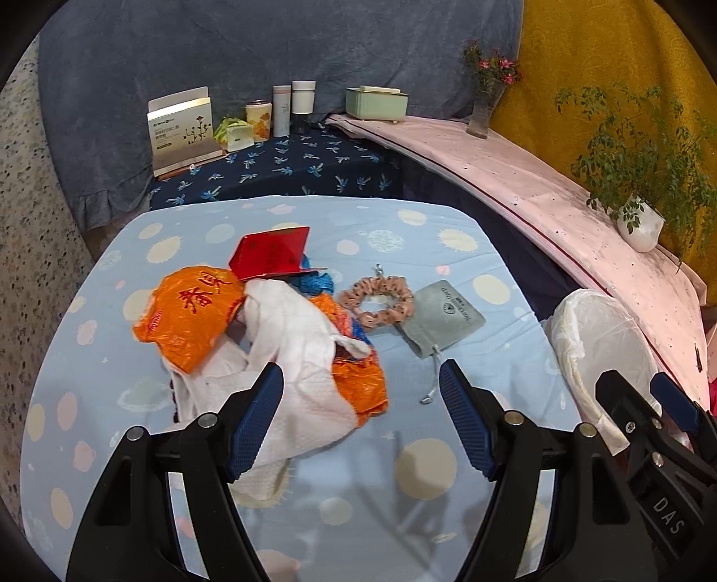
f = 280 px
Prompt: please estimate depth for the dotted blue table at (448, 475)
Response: I'd estimate 17.7 centimeters.

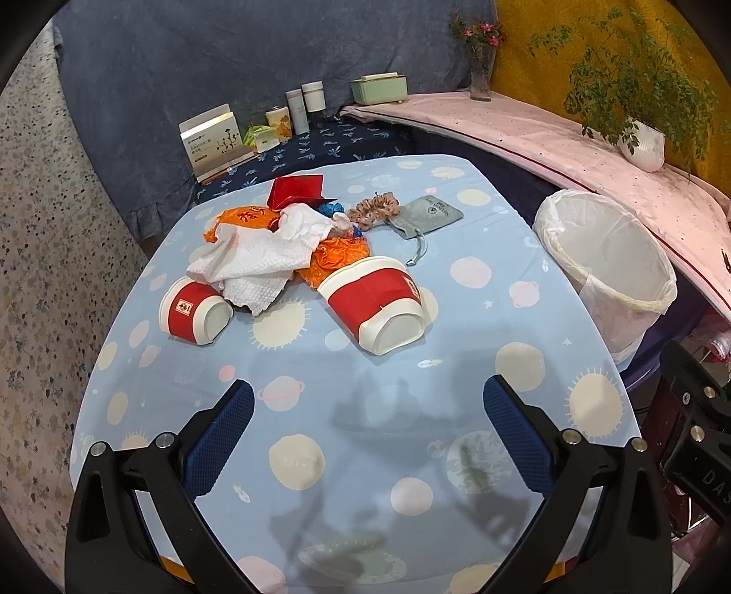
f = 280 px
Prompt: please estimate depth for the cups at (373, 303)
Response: I'd estimate 23.2 centimeters.

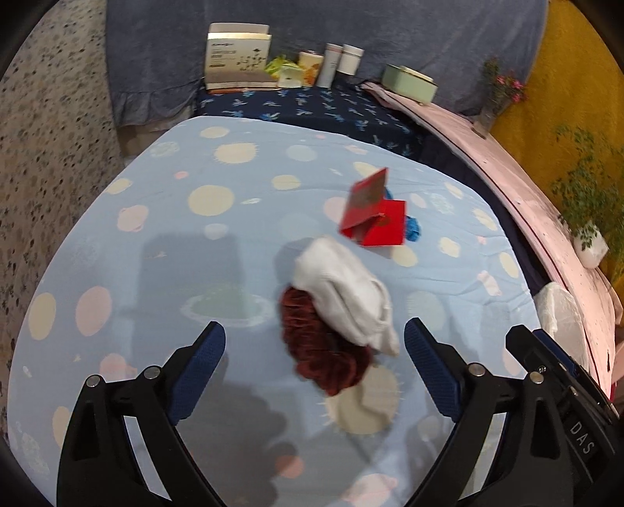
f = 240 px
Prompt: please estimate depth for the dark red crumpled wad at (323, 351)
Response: I'd estimate 15.0 centimeters.

